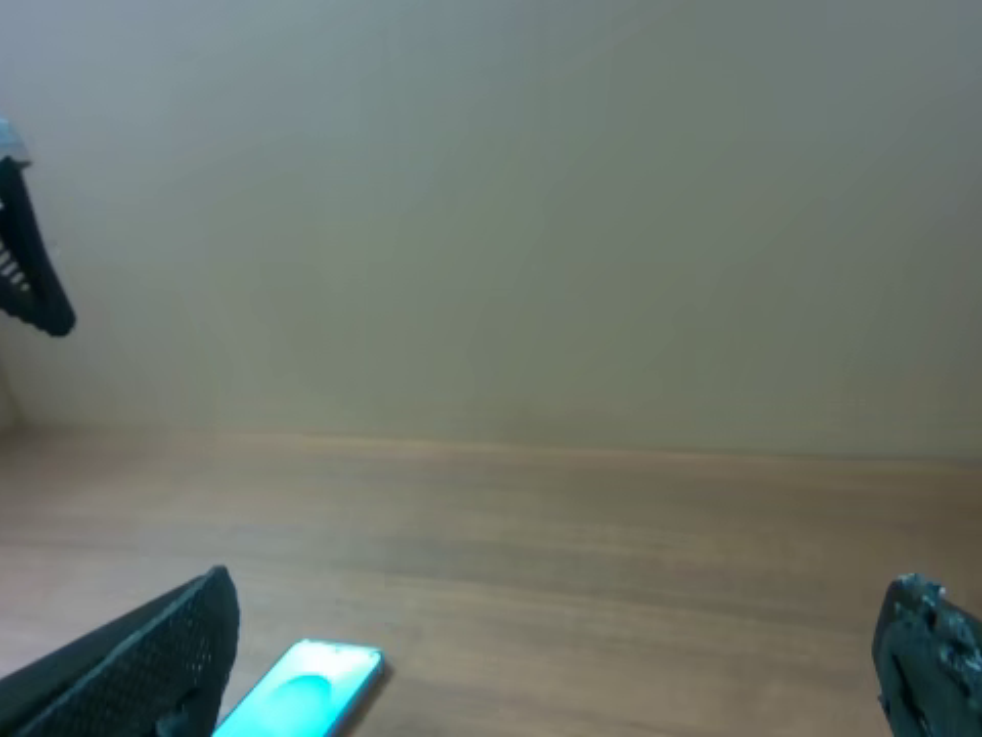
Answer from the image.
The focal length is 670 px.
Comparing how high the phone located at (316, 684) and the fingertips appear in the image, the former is lower.
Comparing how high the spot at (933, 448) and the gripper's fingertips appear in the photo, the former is higher.
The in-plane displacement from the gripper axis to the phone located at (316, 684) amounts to 14.7 centimeters left and 26.7 centimeters down.
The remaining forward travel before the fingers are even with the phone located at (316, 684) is 20.8 centimeters.
